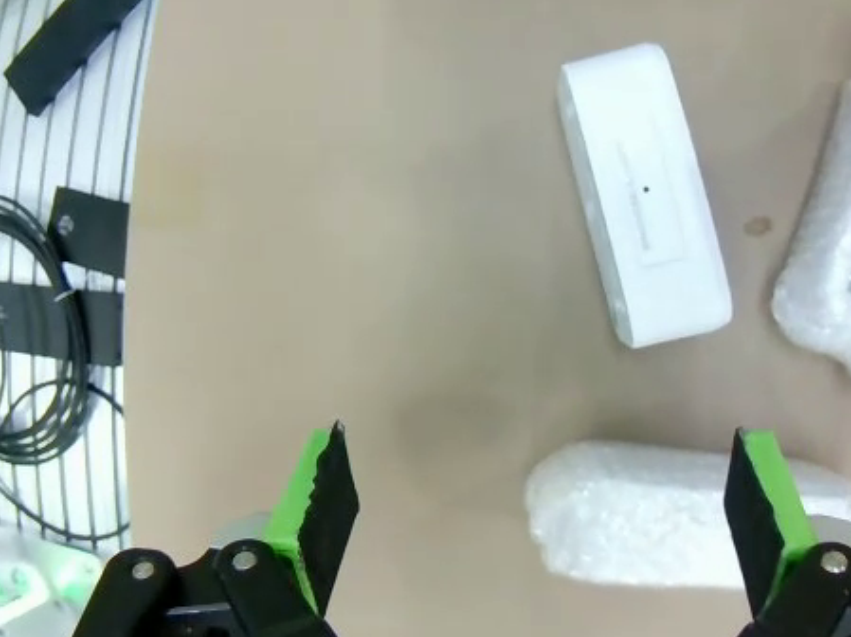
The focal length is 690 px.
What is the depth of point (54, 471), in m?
0.491
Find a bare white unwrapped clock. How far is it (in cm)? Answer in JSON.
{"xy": [643, 196], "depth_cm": 29.2}
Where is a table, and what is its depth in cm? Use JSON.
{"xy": [10, 253], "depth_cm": 49.2}
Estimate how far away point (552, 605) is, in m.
0.350
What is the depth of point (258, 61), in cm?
36.6
